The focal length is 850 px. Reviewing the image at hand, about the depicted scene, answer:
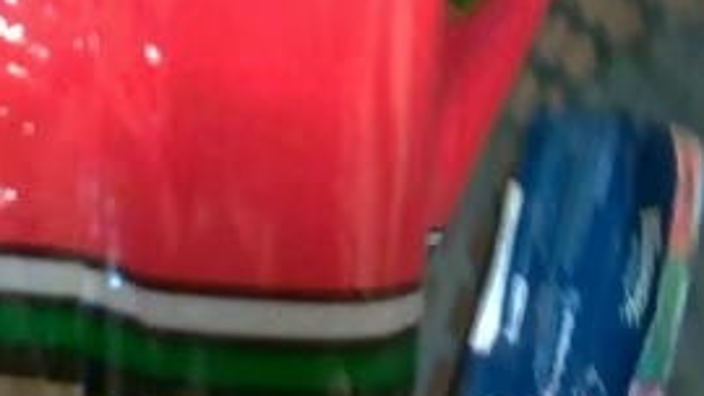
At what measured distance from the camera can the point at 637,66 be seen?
43.9 cm

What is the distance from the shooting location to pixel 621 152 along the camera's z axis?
1.194 ft

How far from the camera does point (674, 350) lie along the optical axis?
404mm

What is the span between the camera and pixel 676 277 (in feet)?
1.22

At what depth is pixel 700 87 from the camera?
0.42m

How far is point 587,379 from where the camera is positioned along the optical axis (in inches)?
14.24

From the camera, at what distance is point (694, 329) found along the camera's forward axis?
0.40 metres

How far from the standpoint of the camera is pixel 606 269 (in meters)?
0.36
